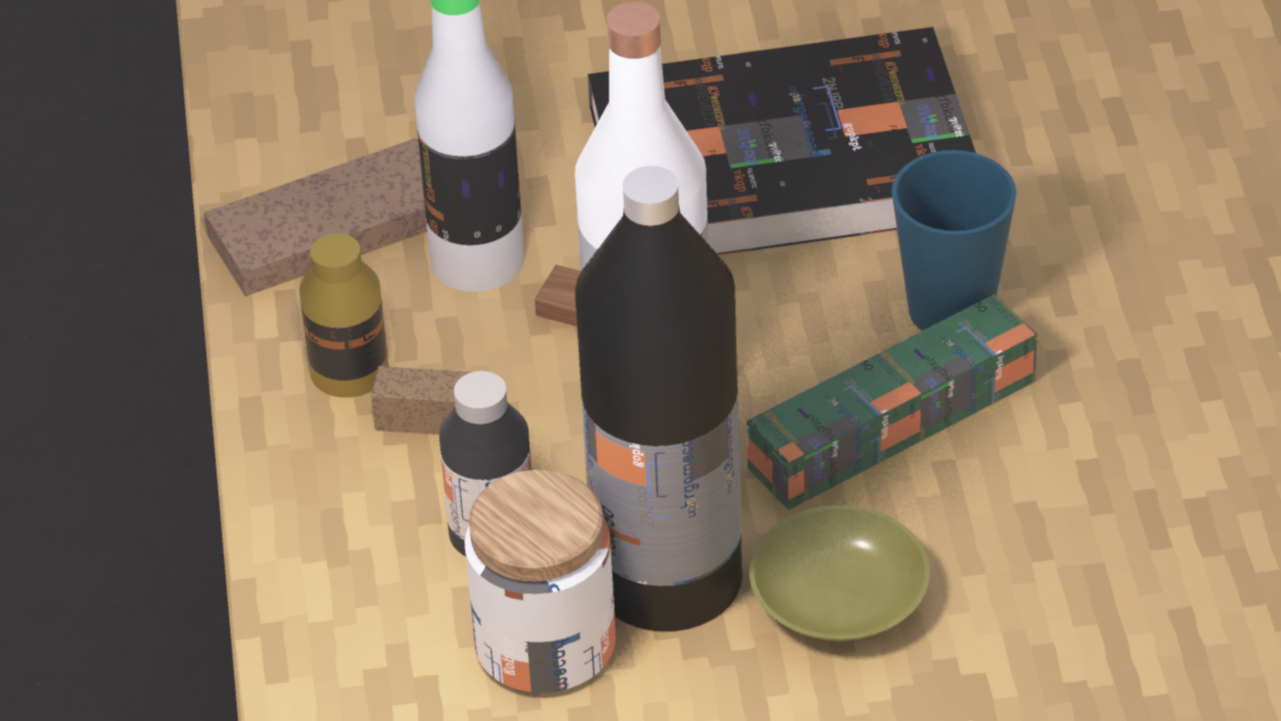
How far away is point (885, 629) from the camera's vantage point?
2.367 m

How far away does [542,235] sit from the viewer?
264.2 centimetres

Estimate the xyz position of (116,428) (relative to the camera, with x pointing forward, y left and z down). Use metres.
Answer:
(3.455, 0.437, 0.057)

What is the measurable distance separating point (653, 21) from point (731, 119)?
354 mm

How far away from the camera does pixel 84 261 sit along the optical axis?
3602mm

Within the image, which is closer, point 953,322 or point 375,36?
point 953,322

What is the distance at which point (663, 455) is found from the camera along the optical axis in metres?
2.296

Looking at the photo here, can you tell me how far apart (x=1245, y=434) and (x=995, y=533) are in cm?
17.3

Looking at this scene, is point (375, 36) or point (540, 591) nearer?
point (540, 591)

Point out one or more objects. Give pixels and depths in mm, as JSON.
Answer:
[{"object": "bottle", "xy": [342, 318], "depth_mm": 2497}, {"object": "box", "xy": [413, 398], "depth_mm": 2500}]

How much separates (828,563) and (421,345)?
0.314m

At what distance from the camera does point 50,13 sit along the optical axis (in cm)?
384.2

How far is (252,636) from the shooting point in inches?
94.83

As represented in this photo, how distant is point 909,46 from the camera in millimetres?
2716

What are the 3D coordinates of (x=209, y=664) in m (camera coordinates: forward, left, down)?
(3.267, 0.340, 0.240)

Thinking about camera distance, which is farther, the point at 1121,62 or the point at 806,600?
the point at 1121,62

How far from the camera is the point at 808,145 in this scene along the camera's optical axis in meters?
2.651

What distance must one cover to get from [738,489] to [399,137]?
0.463 metres
